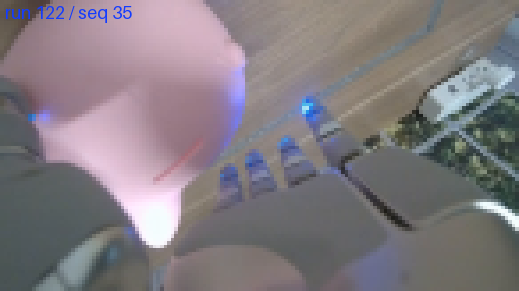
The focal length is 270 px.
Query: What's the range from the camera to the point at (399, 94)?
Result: 49.9 cm
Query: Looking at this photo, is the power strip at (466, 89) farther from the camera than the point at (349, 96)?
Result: Yep
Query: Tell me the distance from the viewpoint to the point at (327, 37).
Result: 29.4 cm
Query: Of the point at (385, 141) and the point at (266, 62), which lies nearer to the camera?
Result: The point at (266, 62)
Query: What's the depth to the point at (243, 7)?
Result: 22.1 cm
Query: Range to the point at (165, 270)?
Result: 62.0 cm
